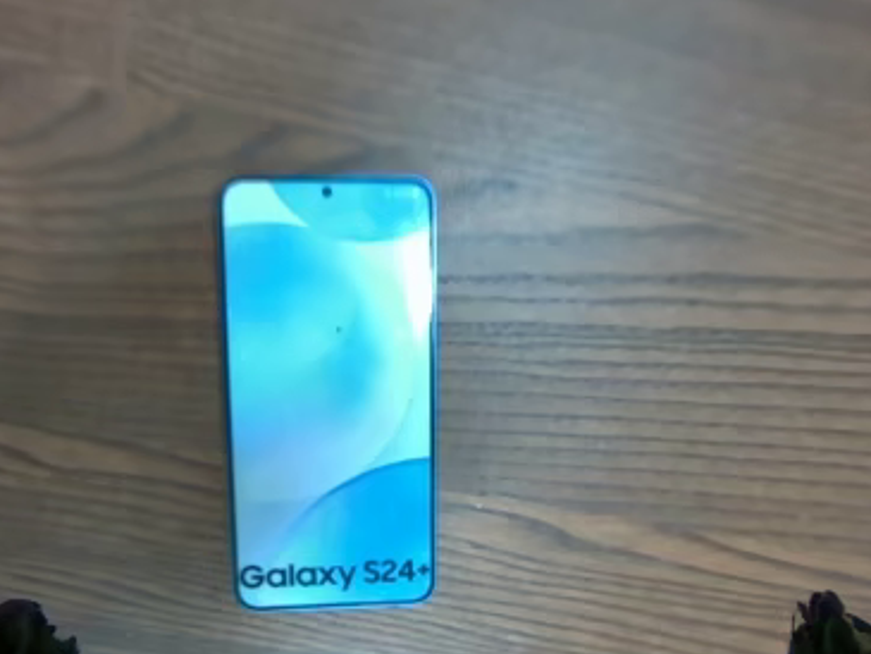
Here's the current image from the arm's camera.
[request] Judging by the image, how wide do you think the phone is? Tell me briefly.
[reply] My estimate is 75 millimetres.
[request] What distance separates the phone from the camera? Tell me briefly.
[reply] Around 269 millimetres.
